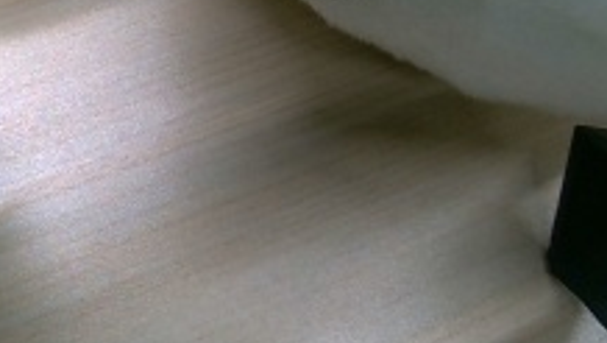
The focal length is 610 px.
Question: From this vantage point, how far off is pixel (218, 221)? Use a full sentence.
Answer: Pixel (218, 221) lies at roughly 99 millimeters from the camera.

Question: So how far away from us is pixel (293, 140) in this picture? Use a full sentence.
Answer: From the lens, pixel (293, 140) is about 106 millimeters away.

Question: I'd like the distance from the camera to pixel (405, 322). Use a full sentence.
Answer: The distance between the camera and pixel (405, 322) comes out to 99 millimeters.

Question: Range to pixel (4, 104)? Use a full sentence.
Answer: Pixel (4, 104) appears at a camera distance of 100 millimeters.

Question: Could you estimate how far pixel (282, 40) is from the camera? Use a full sentence.
Answer: Seen from the camera, pixel (282, 40) lies at a depth of 113 millimeters.

Question: what is distance between pixel (405, 322) and pixel (293, 140)
Use a full sentence.
Answer: The real-world distance between pixel (405, 322) and pixel (293, 140) is approximately 34 millimeters.

